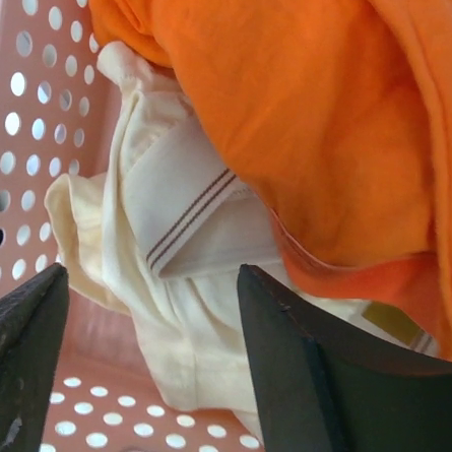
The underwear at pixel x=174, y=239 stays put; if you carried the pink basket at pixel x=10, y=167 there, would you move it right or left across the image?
right
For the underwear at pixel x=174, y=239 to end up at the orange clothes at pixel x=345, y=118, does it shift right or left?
right
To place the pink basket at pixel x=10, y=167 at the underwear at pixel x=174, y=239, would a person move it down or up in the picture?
down
